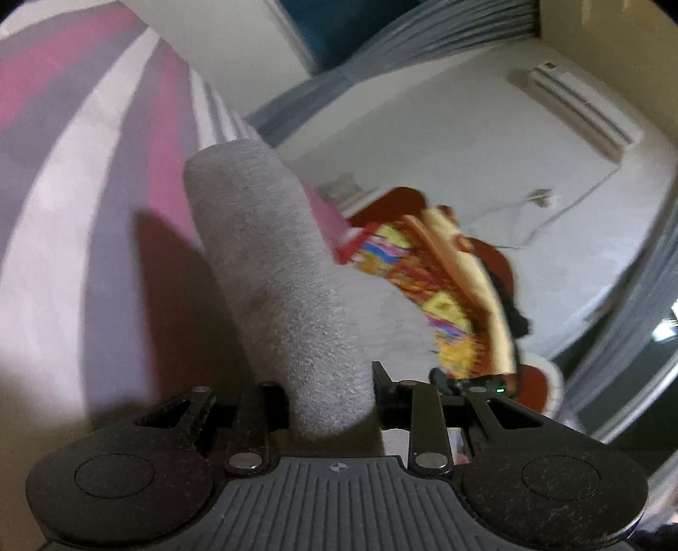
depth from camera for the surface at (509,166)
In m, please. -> 1.403 m.
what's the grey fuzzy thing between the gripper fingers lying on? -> a striped sheet
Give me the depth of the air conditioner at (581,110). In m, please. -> 1.172 m.
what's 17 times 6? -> 102
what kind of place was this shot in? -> It looks like a bedroom, with the camera close to a bed.
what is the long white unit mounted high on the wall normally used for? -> It's an air conditioner, used for cooling the room.
